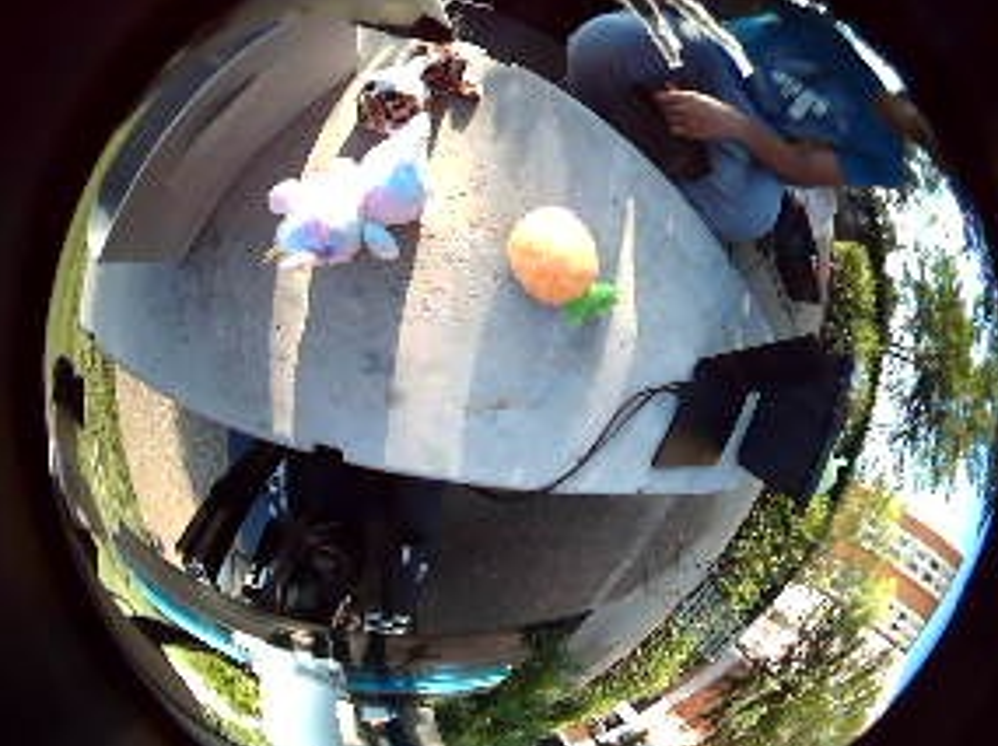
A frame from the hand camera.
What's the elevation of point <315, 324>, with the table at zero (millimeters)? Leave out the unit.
0

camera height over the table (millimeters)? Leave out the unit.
308

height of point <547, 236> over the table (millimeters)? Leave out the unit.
78

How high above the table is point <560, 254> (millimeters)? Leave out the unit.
85

